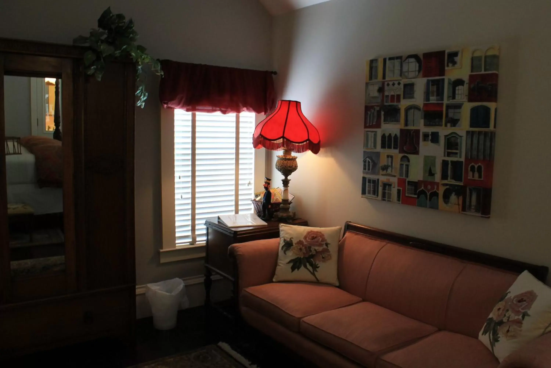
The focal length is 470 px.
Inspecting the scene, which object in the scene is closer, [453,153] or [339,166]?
[453,153]

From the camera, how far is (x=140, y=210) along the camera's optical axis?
349cm

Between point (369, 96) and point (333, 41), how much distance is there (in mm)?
592

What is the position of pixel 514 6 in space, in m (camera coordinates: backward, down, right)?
(-2.38, -0.90, 1.22)

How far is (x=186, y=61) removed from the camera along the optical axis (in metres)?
3.57

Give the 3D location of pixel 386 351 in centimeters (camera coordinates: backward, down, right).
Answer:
(-217, 78, 52)

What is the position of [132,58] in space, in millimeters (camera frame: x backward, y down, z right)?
(-2852, -765, -876)

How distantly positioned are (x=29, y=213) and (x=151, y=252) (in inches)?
41.8

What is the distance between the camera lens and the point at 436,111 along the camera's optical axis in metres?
2.71

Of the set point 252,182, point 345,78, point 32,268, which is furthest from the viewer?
point 252,182

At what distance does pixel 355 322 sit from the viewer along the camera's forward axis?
96.0 inches

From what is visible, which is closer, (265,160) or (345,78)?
(345,78)

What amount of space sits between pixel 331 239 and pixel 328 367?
950 millimetres

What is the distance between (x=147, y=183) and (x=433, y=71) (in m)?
2.14

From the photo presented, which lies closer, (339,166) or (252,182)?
(339,166)

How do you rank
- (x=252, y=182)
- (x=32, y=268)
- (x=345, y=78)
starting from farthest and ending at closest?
(x=252, y=182)
(x=345, y=78)
(x=32, y=268)

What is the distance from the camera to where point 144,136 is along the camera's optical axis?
11.3ft

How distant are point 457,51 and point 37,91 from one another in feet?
7.78

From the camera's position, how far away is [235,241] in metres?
3.25

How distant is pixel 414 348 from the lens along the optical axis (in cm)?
219

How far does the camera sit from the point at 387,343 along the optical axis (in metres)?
2.23

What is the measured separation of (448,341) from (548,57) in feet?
4.78

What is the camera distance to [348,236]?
125 inches
